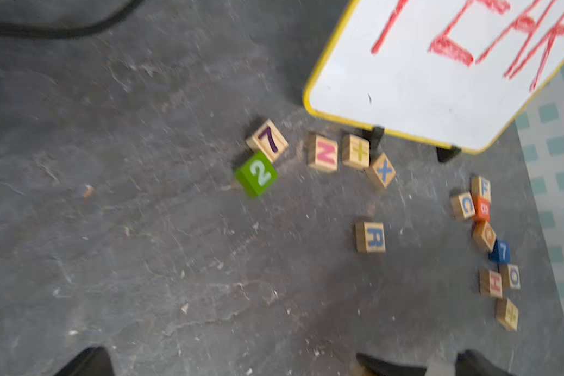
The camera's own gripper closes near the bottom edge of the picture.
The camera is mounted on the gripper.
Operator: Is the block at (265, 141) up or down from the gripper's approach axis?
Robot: It's down.
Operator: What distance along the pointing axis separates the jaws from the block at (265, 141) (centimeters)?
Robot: 25.7 cm ahead.
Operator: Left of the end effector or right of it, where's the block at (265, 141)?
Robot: For the block at (265, 141), it's left.
